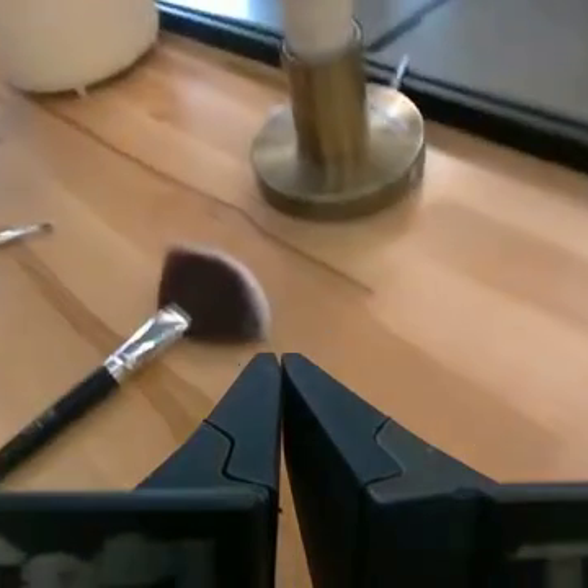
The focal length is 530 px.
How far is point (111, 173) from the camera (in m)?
0.356
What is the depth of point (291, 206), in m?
0.292
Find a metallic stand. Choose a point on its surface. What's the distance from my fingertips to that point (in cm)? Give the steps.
Where the fingertips would meet: at (288, 379), depth ~ 10.9 cm
Metallic stand: at (338, 131), depth ~ 27.5 cm
Forward = object depth - fingertip depth = 27.5 - 10.9 = 16.6 cm
Right of the fingertips ~ 4.2 cm
Down from the fingertips ~ -10.0 cm
Distance = sqrt(forward**2 + right**2 + down**2) = sqrt(16.6**2 + 4.2**2 + (-10.0)**2) = 19.8 cm
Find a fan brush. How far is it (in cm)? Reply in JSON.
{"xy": [111, 371], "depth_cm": 24.2}
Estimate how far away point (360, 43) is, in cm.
25.3
